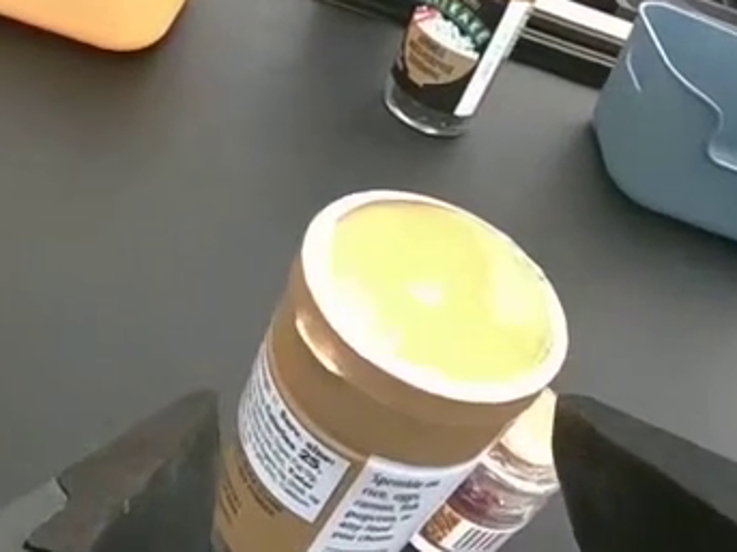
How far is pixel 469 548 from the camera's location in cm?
21.4

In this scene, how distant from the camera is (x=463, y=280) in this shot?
0.146 metres

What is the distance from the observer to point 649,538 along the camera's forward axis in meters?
0.079

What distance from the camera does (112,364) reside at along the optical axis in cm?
23.1

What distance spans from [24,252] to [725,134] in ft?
1.588

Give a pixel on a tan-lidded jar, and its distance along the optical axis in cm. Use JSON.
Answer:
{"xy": [383, 428], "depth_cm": 13.2}

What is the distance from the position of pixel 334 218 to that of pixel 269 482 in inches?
2.49

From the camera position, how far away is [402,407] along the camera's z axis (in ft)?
0.416

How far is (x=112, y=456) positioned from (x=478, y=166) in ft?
1.163

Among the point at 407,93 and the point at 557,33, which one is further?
the point at 557,33

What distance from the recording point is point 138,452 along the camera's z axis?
0.259ft

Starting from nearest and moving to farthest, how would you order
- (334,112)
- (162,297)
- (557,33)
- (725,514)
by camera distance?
(725,514)
(162,297)
(334,112)
(557,33)

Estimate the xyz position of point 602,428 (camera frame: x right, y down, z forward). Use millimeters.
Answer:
(31, 20, 94)

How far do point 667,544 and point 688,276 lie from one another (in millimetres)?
361

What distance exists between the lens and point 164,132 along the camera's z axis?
329 millimetres

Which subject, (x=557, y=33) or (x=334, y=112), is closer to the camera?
(x=334, y=112)

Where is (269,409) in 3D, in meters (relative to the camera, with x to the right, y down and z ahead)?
(-0.022, 0.029, 0.150)

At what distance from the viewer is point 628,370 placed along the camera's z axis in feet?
1.074

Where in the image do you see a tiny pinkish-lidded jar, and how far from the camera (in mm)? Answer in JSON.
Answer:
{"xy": [486, 492], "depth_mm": 197}
